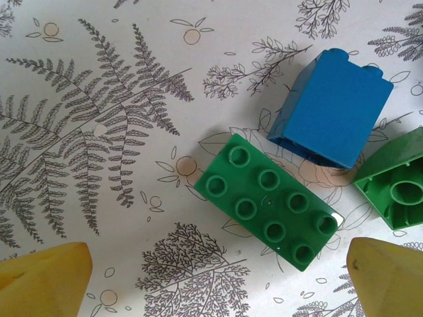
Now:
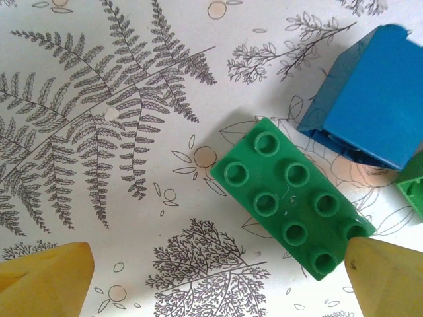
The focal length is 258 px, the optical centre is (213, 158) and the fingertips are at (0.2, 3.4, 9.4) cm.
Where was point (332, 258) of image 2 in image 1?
[310, 250]
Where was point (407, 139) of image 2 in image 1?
[355, 142]
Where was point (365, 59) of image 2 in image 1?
[315, 77]
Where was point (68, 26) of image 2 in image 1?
[59, 53]
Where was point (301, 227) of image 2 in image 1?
[279, 225]
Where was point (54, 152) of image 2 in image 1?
[47, 167]
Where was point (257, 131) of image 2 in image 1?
[230, 146]
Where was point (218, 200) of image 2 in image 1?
[199, 205]
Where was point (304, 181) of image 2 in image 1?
[275, 185]
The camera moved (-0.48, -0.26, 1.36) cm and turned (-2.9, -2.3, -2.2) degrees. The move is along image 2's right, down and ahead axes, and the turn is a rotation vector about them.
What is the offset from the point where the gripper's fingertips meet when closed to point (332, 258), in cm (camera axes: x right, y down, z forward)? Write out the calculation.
Match in image 1: (310, 250)
Lens distortion: small
Corrected for the turn = (310, 250) rotated by (2.9, 2.3, 2.2) degrees = (317, 241)
Shift in y = 241 − 258 = -17 px
Pixels from centre = 241 − 158 = 83 px
Depth = (focal length × move down − pixels from centre × move ahead) / shift = (258 × (-0.26) − 83 × 1.36) / (-17) = (-67.08 − 112.88) / (-17) = -179.96 / (-17) = 10.6 cm
Right of the camera = (x − centre x) × depth / focal length = (332 − 213) × 10.6 / 258 = 4.9 cm
Down from the camera = (y − centre y) × depth / focal length = (258 − 158) × 10.6 / 258 = 4.1 cm
From the fingertips = (right, down, depth) − fingertips = (4.9, 4.1, 10.6) − (0.2, 3.4, 9.4) = (4.7, 0.7, 1.2) cm
Between the fingers? maybe
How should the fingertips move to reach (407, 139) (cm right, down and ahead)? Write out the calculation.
Match in image 1: (355, 142)
Lens distortion: small
Corrected for the turn = (355, 142) rotated by (2.9, 2.3, 2.2) degrees = (370, 134)
Shift in x = 370 − 407 = -37 px
Pixels from centre = 370 − 213 = 157 px
Depth = (focal length × move right − pixels from centre × move ahead) / shift = (258 × (-0.48) − 157 × 1.36) / (-37) = (-123.84 − 213.52) / (-37) = -337.36 / (-37) = 9.1 cm
Right of the camera = (x − centre x) × depth / focal length = (407 − 213) × 9.1 / 258 = 6.8 cm
Down from the camera = (y − centre y) × depth / focal length = (139 − 158) × 9.1 / 258 = -0.7 cm
From the fingertips = (right, down, depth) − fingertips = (6.8, -0.7, 9.1) − (0.2, 3.4, 9.4) = (6.6, -4.1, -0.3) cm
Between the fingers? no
